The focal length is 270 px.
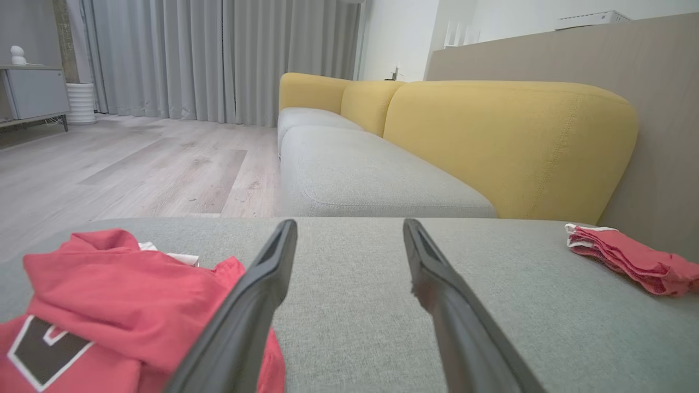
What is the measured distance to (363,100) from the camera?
1.99 m

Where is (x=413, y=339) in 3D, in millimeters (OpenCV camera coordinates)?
(54, 112, 225)

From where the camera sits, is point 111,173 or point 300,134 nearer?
point 300,134

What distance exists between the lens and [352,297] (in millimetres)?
262

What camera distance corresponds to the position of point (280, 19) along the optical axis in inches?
118.57

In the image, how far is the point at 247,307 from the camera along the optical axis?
0.07m

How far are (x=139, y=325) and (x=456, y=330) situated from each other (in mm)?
178

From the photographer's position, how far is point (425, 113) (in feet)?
3.92

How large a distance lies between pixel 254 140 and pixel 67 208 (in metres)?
1.70

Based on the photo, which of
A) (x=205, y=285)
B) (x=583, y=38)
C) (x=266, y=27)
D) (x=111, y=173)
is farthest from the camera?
(x=266, y=27)

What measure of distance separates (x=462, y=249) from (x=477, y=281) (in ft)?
0.25

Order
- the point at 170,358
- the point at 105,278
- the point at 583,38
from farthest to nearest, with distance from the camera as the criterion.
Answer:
the point at 583,38 → the point at 105,278 → the point at 170,358

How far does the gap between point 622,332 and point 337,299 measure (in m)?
0.30

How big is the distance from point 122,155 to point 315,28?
2.54m

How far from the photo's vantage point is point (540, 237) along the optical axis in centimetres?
46.5

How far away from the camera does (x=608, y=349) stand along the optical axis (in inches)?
9.37

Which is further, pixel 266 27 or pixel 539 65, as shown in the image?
pixel 266 27

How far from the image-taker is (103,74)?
276.6 centimetres

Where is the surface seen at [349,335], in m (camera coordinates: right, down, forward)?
(0.000, 0.107, 0.221)

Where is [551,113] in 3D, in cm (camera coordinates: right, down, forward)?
(51.1, -24.1, 65.7)

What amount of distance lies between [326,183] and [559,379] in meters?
0.55

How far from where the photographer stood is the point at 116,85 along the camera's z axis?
284.1 cm

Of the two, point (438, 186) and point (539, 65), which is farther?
point (539, 65)
